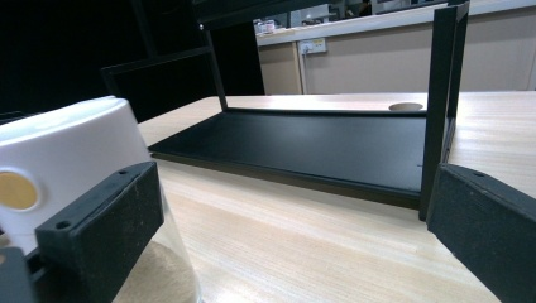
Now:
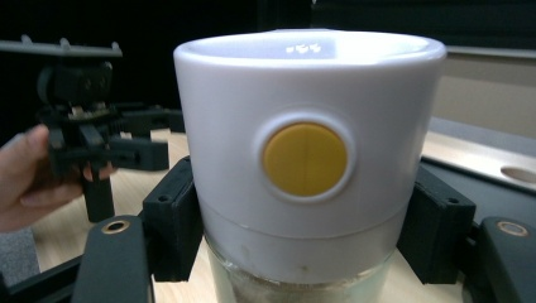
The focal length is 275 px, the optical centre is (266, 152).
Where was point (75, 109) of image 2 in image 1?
out of view
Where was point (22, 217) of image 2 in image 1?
out of view
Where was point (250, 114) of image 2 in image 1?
out of view
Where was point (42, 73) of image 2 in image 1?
out of view
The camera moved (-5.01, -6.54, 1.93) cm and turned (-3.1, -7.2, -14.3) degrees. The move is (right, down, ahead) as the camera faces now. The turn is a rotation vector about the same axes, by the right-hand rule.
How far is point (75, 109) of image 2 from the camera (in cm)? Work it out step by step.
Same point in image 1: out of view, so can't triangulate
Depth ~ 22.4 cm
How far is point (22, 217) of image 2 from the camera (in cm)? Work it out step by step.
Same point in image 1: out of view, so can't triangulate
Depth ~ 23.4 cm
